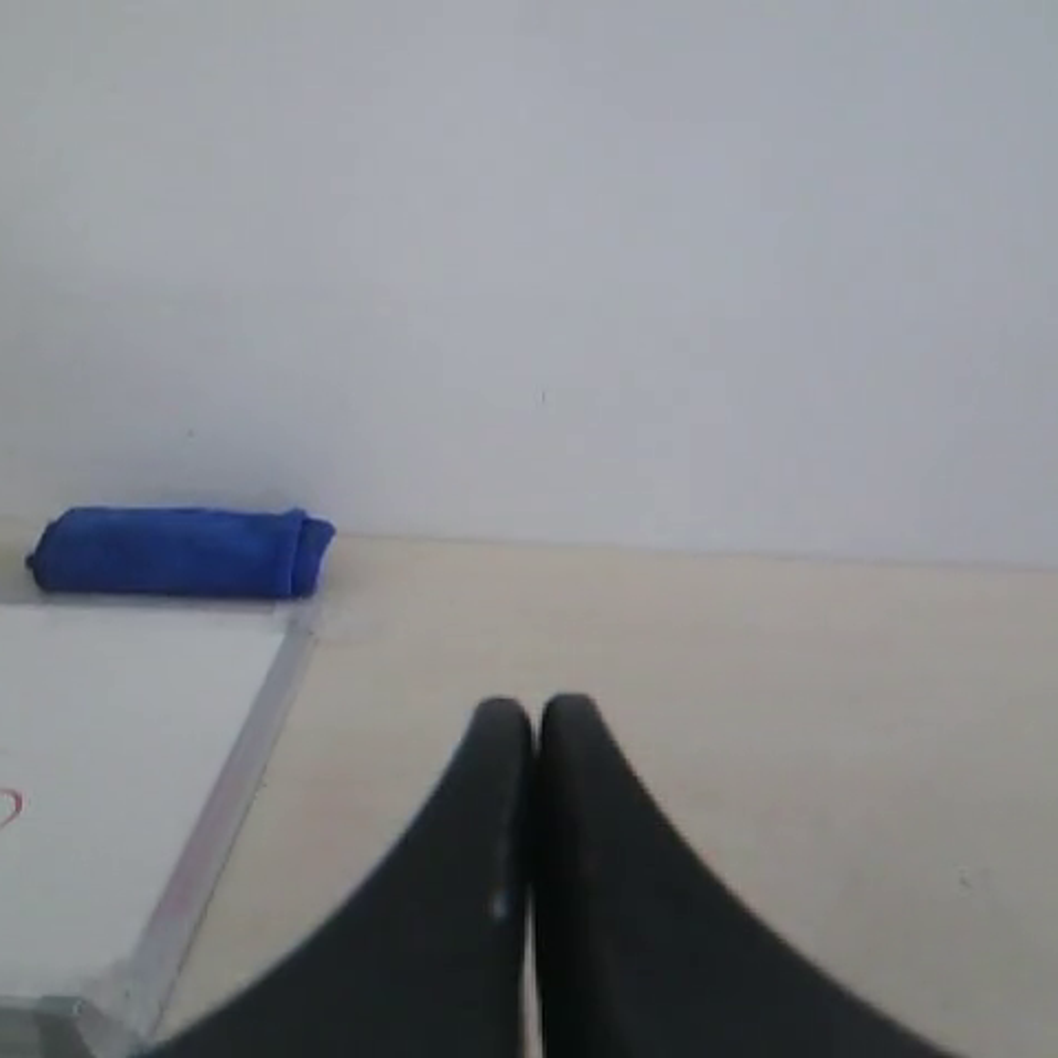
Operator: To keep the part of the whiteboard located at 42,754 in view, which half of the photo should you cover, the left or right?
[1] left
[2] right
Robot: 2
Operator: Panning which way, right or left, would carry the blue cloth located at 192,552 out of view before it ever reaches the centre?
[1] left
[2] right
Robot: 2
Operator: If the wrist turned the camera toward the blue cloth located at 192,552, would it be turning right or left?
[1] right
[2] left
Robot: 2
